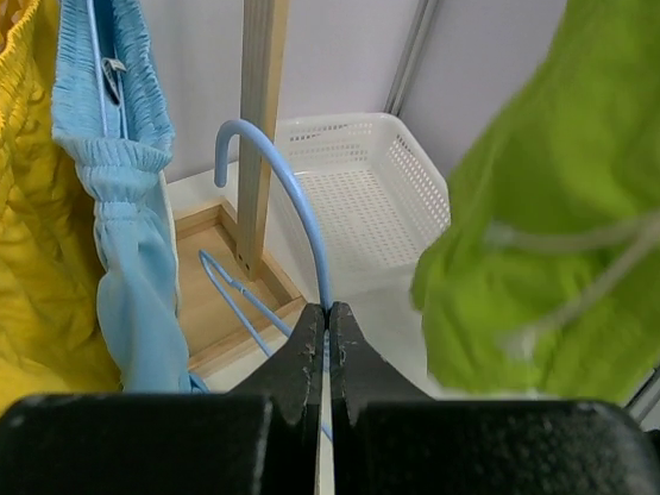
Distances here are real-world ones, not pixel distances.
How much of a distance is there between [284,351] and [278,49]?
392 mm

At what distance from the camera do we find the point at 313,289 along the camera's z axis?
731 millimetres

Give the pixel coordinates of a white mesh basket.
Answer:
(359, 200)

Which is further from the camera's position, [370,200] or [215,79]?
[370,200]

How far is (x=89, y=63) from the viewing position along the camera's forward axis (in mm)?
371

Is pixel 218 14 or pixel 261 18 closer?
pixel 261 18

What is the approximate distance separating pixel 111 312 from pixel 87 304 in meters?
0.134

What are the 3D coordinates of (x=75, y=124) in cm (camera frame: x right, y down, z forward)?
(-17.8, -8.6, 32.6)

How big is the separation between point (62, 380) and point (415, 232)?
64.0 cm

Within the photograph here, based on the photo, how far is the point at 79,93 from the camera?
353 millimetres

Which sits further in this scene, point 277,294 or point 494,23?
point 494,23

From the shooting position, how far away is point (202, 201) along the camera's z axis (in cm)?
80.5

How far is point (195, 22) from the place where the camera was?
0.642m

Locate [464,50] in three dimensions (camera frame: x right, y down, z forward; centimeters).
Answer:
(25.6, -37.5, 88.6)

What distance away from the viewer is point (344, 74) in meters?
0.907

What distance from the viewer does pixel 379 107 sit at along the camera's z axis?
1064mm

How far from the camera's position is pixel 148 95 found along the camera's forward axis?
0.380 m

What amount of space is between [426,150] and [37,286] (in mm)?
880
